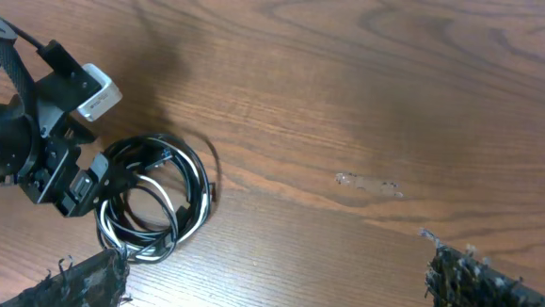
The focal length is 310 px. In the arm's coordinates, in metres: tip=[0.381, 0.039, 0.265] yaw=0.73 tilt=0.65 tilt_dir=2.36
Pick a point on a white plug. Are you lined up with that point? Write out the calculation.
White plug: at (107, 97)
Spot straight below the gripper: (283, 248)
Error right in the image ≈ -0.167 m
Error up in the image ≈ 0.142 m
Image right, in the arm's axes = (cos(yaw), sin(yaw)) = (cos(0.73), sin(0.73)) = (0.745, 0.667)
Image up, in the arm's axes = (-sin(yaw), cos(yaw)) = (-0.667, 0.745)
Move = error right × image right + error up × image up = -0.167 × (0.745, 0.667) + 0.142 × (-0.667, 0.745) = (-0.219, -0.006) m
New position = tip + move = (0.381, 0.039) + (-0.219, -0.006) = (0.162, 0.033) m
Length of the move = √((-0.219)² + (-0.006)²) = 0.219 m
Lined up (within 0.02 m)? 0.219 ≥ 0.02, so no
